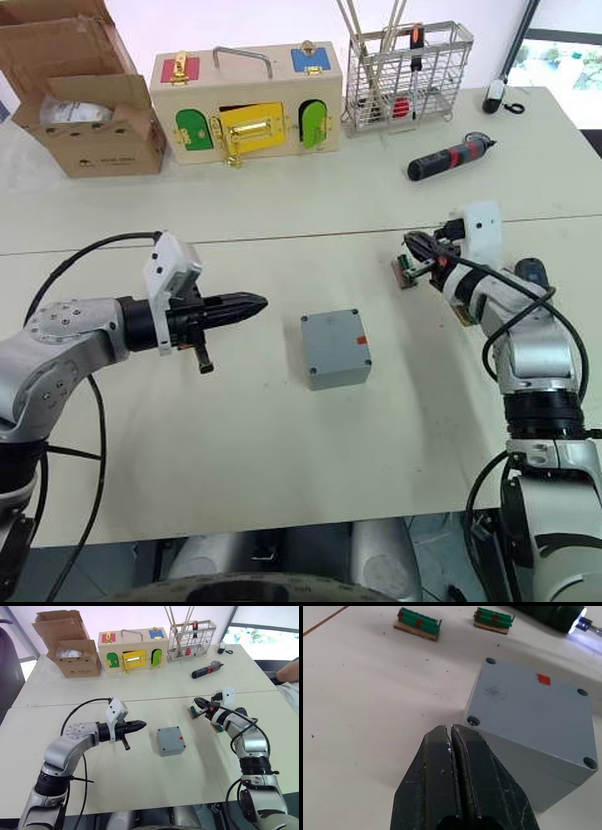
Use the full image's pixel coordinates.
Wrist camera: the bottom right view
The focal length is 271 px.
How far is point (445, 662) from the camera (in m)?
0.279
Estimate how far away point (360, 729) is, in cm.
20.9
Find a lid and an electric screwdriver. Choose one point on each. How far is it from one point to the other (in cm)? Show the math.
Lid: at (538, 695), depth ~ 18.0 cm
Electric screwdriver: at (547, 606), depth ~ 35.1 cm
Offset in the image plane ~ 15.3 cm
Depth offset = 35.1 - 18.0 = 17.1 cm
Straight-line distance = sqrt(offset in the image plane**2 + depth offset**2) = sqrt(15.3**2 + 17.1**2) = 22.9 cm
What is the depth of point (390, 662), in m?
0.266
